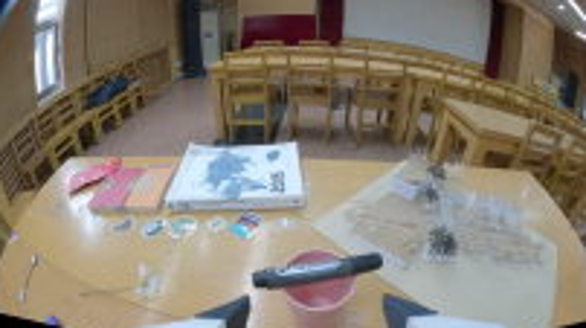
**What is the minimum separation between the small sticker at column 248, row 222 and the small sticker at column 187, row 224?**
2.8 in

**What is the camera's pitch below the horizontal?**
33°

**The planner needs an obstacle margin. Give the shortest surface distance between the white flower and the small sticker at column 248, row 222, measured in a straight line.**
6.3 in

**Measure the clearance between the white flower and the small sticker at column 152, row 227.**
3.7 in

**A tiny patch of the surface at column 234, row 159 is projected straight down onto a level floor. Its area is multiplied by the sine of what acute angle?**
89°

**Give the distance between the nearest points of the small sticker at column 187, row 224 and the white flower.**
3.6 in

